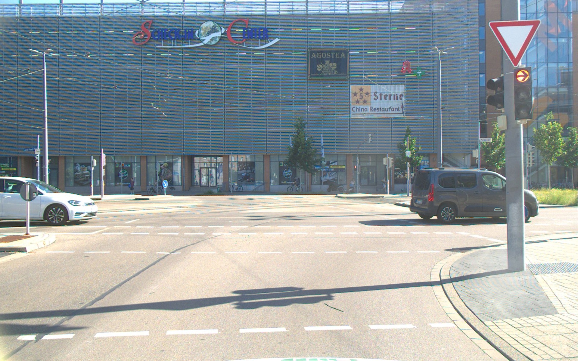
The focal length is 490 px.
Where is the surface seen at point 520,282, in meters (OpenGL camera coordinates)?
(3.28, -1.45, -7.04)

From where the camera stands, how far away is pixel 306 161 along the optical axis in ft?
178

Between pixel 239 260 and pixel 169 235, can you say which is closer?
pixel 239 260

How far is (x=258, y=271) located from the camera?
8012 millimetres

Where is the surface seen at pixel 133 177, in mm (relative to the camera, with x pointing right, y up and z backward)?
(-20883, -40, -63445)

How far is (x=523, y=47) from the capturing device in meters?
8.01

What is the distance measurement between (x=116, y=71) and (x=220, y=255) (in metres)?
59.6

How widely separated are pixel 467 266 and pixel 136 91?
60329 mm

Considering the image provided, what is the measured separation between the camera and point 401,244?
1144 centimetres

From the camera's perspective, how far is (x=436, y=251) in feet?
34.4

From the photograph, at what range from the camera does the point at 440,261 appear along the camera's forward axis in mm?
9192

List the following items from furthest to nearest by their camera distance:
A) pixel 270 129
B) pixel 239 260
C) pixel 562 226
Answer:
pixel 270 129, pixel 562 226, pixel 239 260

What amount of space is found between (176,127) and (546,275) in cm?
5908

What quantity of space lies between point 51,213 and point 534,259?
42.9 feet

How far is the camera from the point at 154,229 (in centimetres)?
1381

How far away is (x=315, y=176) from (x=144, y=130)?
2298 cm

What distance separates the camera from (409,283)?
24.2 ft

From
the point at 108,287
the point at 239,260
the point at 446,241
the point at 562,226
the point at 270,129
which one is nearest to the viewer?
the point at 108,287

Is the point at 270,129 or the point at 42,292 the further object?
the point at 270,129

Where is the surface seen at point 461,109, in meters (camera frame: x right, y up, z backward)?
(21.46, 8.37, -62.31)

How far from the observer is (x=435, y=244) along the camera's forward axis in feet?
37.3

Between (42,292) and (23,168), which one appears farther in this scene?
(23,168)

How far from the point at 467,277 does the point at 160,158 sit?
59.5 metres
